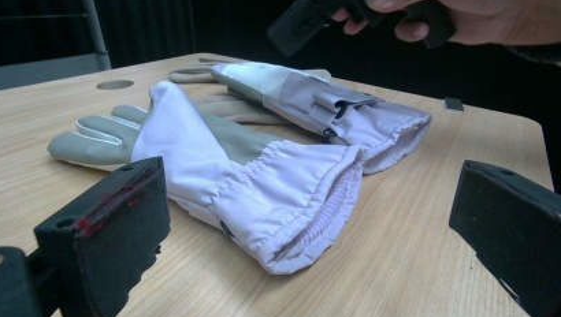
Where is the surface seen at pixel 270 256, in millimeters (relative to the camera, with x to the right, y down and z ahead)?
(-5, 46, 141)

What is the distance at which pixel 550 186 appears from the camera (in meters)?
0.238

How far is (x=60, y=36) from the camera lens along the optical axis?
95.0 centimetres

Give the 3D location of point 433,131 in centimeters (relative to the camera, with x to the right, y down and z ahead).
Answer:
(16.8, -2.9, 32.5)

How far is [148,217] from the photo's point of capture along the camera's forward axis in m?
0.080

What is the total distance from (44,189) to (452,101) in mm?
459

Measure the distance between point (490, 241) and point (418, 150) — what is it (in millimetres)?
225

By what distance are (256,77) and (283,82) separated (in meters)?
0.034

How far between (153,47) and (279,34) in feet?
3.169

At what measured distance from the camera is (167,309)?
13.9 centimetres

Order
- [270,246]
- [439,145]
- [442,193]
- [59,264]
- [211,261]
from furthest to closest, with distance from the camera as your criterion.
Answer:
[439,145], [442,193], [211,261], [270,246], [59,264]

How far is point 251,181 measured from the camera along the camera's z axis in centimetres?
17.9

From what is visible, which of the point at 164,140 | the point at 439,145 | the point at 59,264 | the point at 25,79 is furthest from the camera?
the point at 25,79

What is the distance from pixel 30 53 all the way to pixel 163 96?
1002 mm

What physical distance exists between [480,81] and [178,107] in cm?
49.5

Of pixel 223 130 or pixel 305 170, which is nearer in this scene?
pixel 305 170

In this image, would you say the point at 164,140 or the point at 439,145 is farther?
the point at 439,145

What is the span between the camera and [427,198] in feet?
0.721

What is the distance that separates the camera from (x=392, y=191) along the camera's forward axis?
226 mm

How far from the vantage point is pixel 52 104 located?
359 millimetres

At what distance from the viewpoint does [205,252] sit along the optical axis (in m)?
0.170

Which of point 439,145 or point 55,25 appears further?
point 55,25

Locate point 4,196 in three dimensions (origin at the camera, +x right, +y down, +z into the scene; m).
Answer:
(-0.192, 0.026, 0.207)
